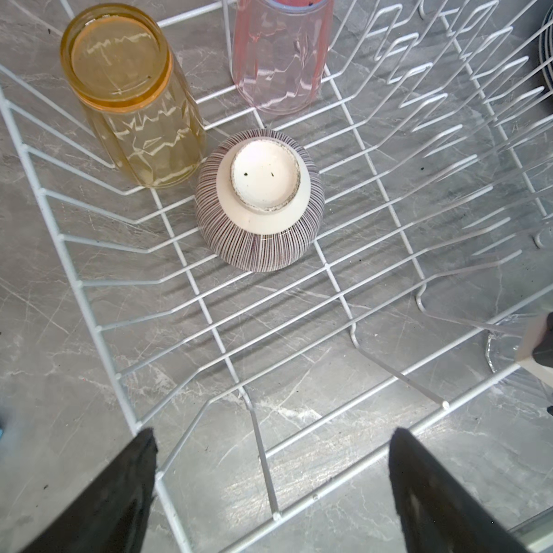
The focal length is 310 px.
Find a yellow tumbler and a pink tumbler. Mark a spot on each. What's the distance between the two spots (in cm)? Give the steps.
Yellow tumbler: pixel (134, 104), depth ≈ 18.6 cm
Pink tumbler: pixel (279, 58), depth ≈ 23.2 cm
Offset across the image ≈ 10.4 cm
Depth offset = 23.2 - 18.6 = 4.6 cm
Total distance = √(offset across the image² + depth offset²) = √(10.4² + 4.6²) = 11.4 cm
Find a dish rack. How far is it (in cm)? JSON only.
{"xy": [369, 268], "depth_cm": 30.5}
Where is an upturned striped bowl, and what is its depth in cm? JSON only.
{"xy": [258, 201], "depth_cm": 21.8}
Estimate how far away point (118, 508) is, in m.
0.071
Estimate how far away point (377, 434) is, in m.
0.288
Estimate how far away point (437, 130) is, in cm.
33.1
